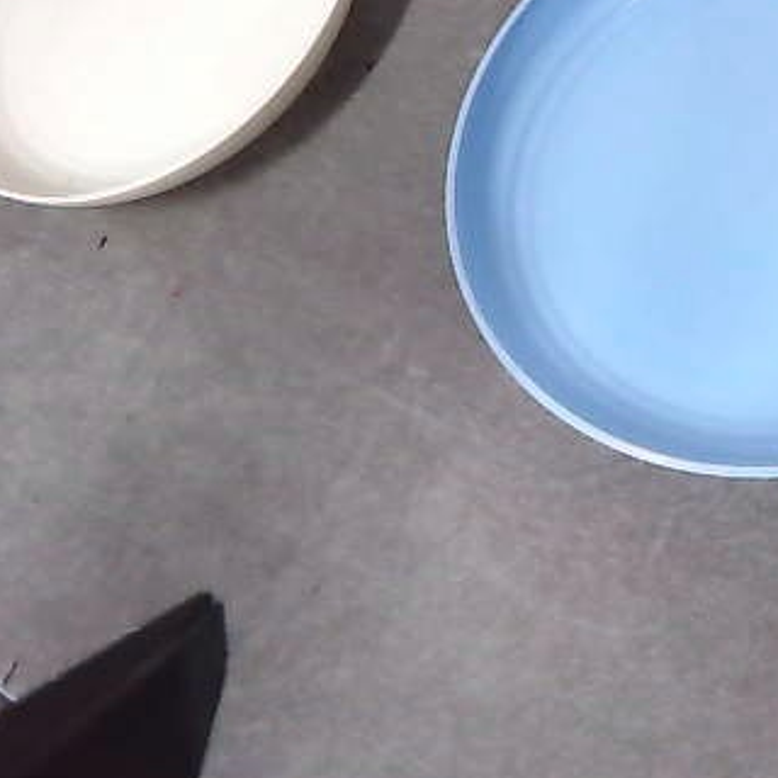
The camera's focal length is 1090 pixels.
Q: camera image wise should i go up or down to be aiming at the white plate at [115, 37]
Answer in a sentence.
A: It has to go up to point at the white plate.
Q: Figure out whether the white plate lies left or right of the hand. Tell me briefly.
A: I'm going with left.
Q: Approach-axis distance from fingertips to the white plate, please. Answer in mm. Roughly is fine. Tell me briefly.
A: About 357 mm, forward only.
